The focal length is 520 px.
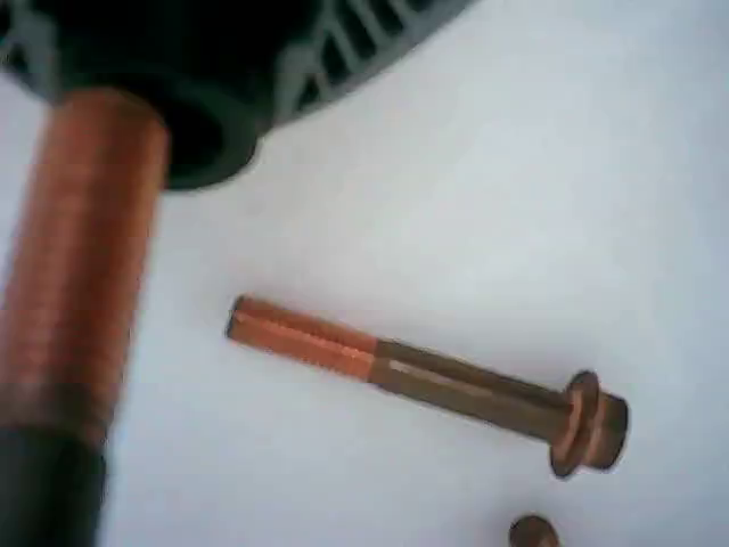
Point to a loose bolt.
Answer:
(422, 382)

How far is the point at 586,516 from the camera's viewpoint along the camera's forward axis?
0.180 m

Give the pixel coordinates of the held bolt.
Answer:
[80, 252]
